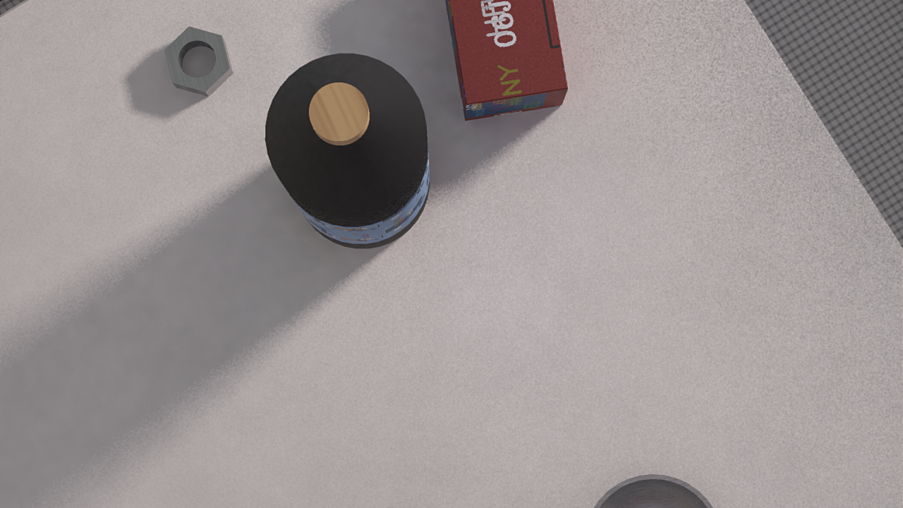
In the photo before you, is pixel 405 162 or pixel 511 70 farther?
pixel 511 70

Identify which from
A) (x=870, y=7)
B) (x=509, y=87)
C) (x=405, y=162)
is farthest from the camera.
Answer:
(x=870, y=7)

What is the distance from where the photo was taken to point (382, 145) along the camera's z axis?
108.4 cm

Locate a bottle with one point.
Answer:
[350,149]

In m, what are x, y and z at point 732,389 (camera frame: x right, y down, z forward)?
(0.183, 0.088, 1.345)

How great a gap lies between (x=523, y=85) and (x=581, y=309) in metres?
0.158

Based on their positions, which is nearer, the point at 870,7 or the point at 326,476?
the point at 326,476

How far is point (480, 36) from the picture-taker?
1292 mm

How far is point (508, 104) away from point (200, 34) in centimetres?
20.6

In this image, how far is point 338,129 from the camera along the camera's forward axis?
41.09 inches

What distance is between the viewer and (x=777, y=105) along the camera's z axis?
4.461ft

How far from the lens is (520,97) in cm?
129.2

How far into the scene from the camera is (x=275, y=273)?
1349 mm

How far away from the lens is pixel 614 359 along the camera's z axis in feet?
4.416

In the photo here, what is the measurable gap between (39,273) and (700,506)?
0.454 meters

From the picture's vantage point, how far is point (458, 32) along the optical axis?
4.238 feet

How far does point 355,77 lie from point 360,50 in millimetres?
275

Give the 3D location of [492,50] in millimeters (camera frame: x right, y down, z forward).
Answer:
(26, -127, 1291)
